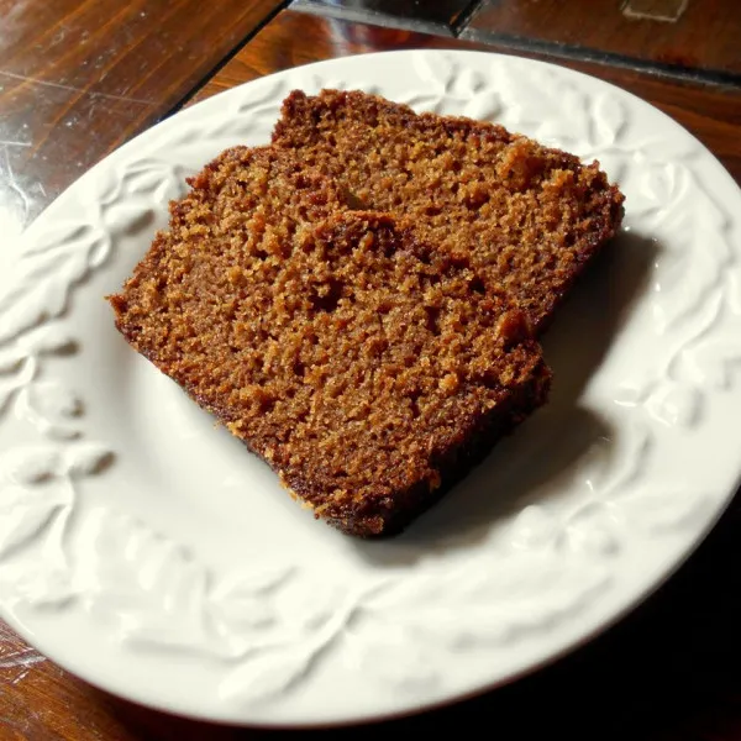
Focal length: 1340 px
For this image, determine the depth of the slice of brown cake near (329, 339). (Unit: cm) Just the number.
31.0
